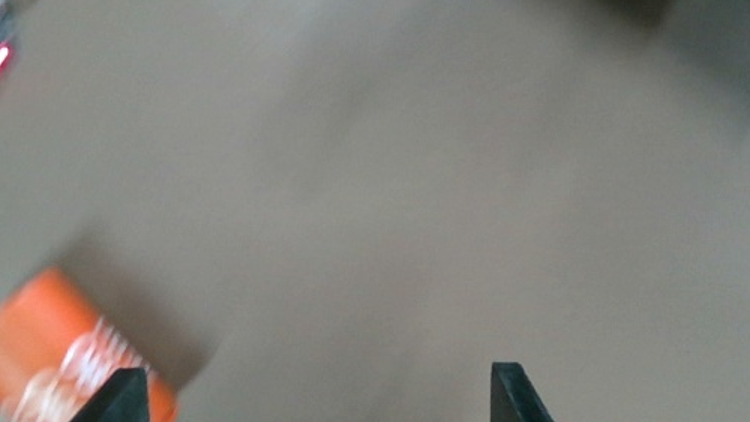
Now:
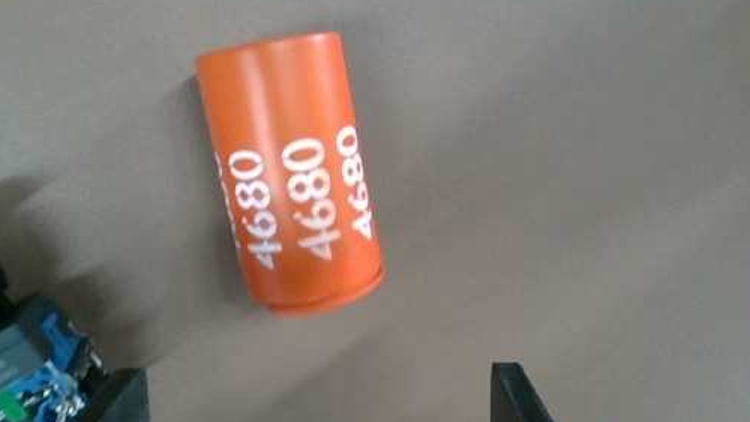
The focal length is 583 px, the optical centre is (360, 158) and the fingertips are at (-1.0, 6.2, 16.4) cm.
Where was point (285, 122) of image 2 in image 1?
[29, 361]
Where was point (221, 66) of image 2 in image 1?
out of view
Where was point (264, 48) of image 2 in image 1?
out of view
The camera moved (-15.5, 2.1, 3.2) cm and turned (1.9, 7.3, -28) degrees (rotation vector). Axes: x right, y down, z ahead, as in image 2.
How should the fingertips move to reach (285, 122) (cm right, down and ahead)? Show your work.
Same point in image 1: (29, 361)
Lens distortion: small
With the camera's turn undone = (29, 361) rotated by (-1.9, -7.3, 28) degrees = (-148, 185)
Disparity in x = -148 − 285 = -433 px
Pixels from centre = -148 − 360 = -508 px
Depth = (focal length × move right − pixels from centre × move ahead) / disparity = (583 × (-15.5) − (-508) × 3.2) / (-433) = (-9036.5 − (-1625.6)) / (-433) = -7410.9 / (-433) = 17.1 cm
Right of the camera = (x − centre x) × depth / focal length = (285 − 360) × 17.1 / 583 = -2.2 cm
Down from the camera = (y − centre y) × depth / focal length = (122 − 158) × 17.1 / 583 = -1.1 cm
From the fingertips = (right, down, depth) − fingertips = (-2.2, -1.1, 17.1) − (-1.0, 6.2, 16.4) = (-1.2, -7.3, 0.7) cm
If I closed now, would that point be between the fingertips? no
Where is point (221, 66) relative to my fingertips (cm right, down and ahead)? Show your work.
Same point in image 1: out of view, so can't triangulate
Depth by eye ≈ 16.5 cm
Right of the camera = (x − centre x) × depth / focal length = (221 − 360) × 16.5 / 583 = -3.9 cm
Down from the camera = (y − centre y) × depth / focal length = (66 − 158) × 16.5 / 583 = -2.6 cm
From the fingertips = (right, down, depth) − fingertips = (-3.9, -2.6, 16.5) − (-1.0, 6.2, 16.4) = (-2.9, -8.8, 0.1) cm
If I closed now, would that point be between the fingertips? no
